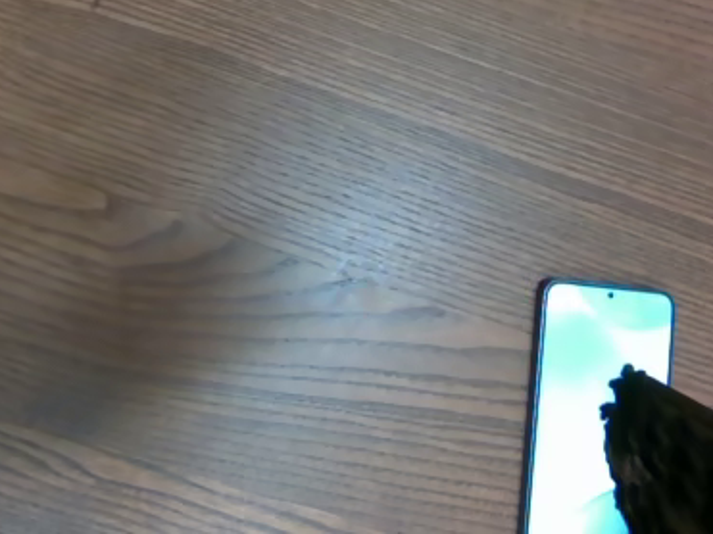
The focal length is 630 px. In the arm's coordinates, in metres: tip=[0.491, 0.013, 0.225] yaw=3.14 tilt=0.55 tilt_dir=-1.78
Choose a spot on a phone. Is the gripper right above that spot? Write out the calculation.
Phone: pixel (606, 323)
Spot straight below the gripper: (218, 292)
Gap right in the image ≈ 0.206 m
Gap up in the image ≈ -0.017 m
Image right, in the arm's axes = (cos(yaw), sin(yaw)) = (cos(3.14), sin(3.14)) = (-1.000, 0.002)
Image up, in the arm's axes = (-sin(yaw), cos(yaw)) = (-0.002, -1.000)
Move = gap right × image right + gap up × image up = 0.206 × (-1.000, 0.002) + (-0.017) × (-0.002, -1.000) = (-0.206, 0.017) m
Target = tip + move = (0.491, 0.013) + (-0.206, 0.017) = (0.285, 0.030) m
Length of the move = √((-0.206)² + 0.017²) = 0.207 m
Lined up (within 0.02 m)? 0.207 ≥ 0.02, so no
